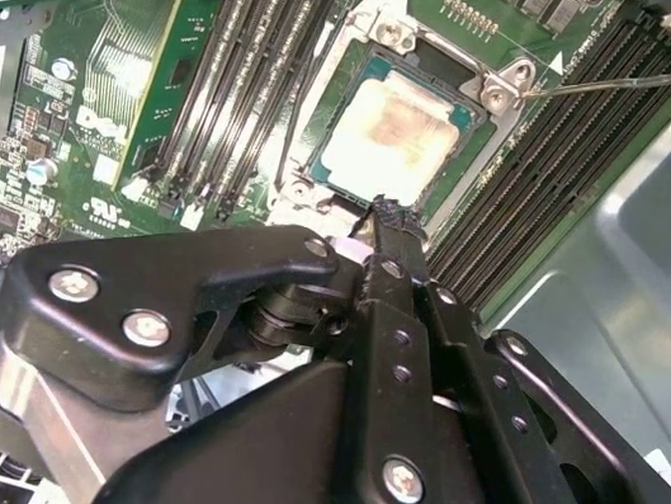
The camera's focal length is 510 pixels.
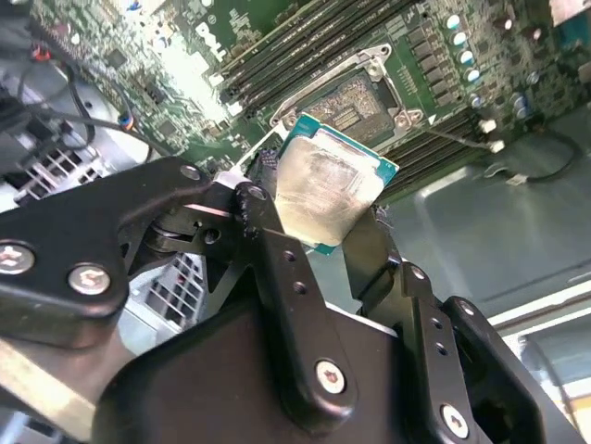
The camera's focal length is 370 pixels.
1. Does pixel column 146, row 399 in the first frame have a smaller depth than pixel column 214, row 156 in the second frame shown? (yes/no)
yes
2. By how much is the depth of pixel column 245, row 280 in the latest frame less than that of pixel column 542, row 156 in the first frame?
108 millimetres
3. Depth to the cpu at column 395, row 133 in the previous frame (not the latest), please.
191 millimetres
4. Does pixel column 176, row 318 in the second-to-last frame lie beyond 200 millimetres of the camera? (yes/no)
no
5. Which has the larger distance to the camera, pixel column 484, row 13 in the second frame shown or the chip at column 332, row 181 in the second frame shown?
pixel column 484, row 13 in the second frame shown
